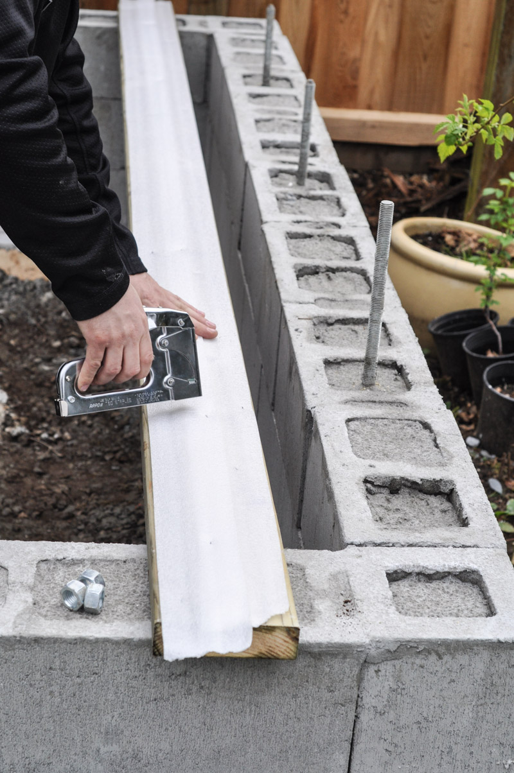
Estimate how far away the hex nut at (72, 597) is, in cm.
161.9
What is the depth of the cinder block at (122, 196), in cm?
507.4
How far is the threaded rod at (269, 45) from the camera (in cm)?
405.5
